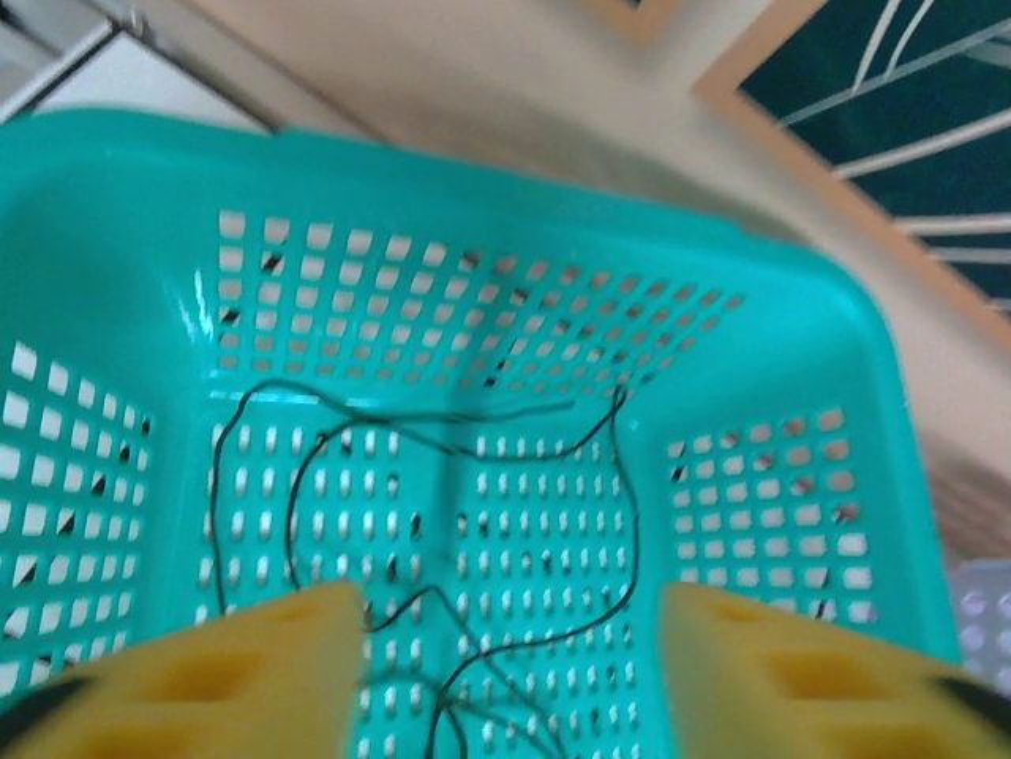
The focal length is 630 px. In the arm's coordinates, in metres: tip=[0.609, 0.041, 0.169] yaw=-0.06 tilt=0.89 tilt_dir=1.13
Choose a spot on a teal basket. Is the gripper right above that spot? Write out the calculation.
Teal basket: pixel (187, 264)
Where the gripper would land: (335, 609)
Offset right in the picture ≈ -0.058 m
Offset up in the picture ≈ 0.083 m
Picture right, in the arm's axes = (cos(yaw), sin(yaw)) = (cos(-0.06), sin(-0.06)) = (0.998, -0.060)
Picture up, in the arm's axes = (-sin(yaw), cos(yaw)) = (0.060, 0.998)
Move = offset right × picture right + offset up × picture up = -0.058 × (0.998, -0.060) + 0.083 × (0.060, 0.998) = (-0.053, 0.086) m
New position = tip + move = (0.609, 0.041) + (-0.053, 0.086) = (0.556, 0.127) m
Length of the move = √((-0.053)² + 0.086²) = 0.101 m
Lined up (within 0.02 m)? 0.101 ≥ 0.02, so no
